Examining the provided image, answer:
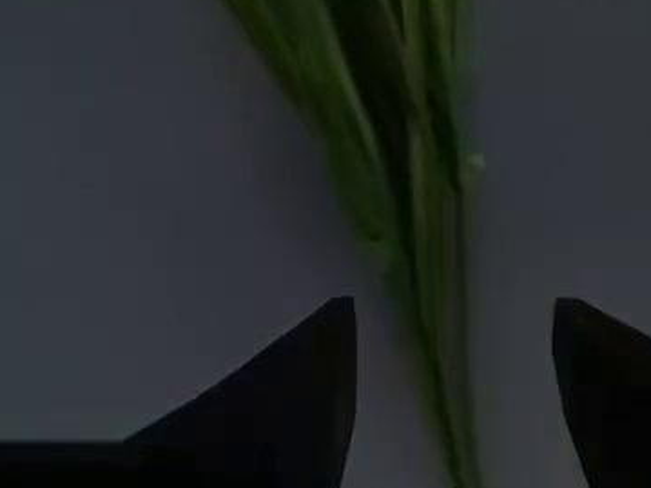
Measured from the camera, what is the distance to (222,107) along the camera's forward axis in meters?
0.13

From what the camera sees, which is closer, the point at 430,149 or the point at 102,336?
the point at 430,149

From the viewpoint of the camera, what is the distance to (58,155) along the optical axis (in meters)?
0.14

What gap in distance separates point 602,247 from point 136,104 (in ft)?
0.36

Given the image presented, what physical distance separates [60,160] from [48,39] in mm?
26

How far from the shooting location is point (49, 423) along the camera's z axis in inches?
6.25

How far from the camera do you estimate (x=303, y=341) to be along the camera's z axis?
86 mm

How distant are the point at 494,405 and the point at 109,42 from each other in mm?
121

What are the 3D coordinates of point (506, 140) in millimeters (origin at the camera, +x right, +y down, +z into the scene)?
(40, -23, 124)

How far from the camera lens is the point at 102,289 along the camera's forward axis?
0.483 feet

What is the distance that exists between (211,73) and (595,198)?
3.51 inches

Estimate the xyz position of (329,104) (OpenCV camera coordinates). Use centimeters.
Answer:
(0.1, -2.9, 12.2)

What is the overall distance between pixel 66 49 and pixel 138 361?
2.90 inches

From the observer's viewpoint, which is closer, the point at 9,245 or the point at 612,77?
the point at 612,77

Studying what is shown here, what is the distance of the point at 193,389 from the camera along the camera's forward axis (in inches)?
5.94

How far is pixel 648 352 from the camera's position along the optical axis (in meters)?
0.07

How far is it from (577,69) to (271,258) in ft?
0.26

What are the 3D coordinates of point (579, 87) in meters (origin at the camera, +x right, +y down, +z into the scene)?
(0.055, -0.034, 0.119)

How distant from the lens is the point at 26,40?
13.5 cm

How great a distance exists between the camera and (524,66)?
0.394 ft
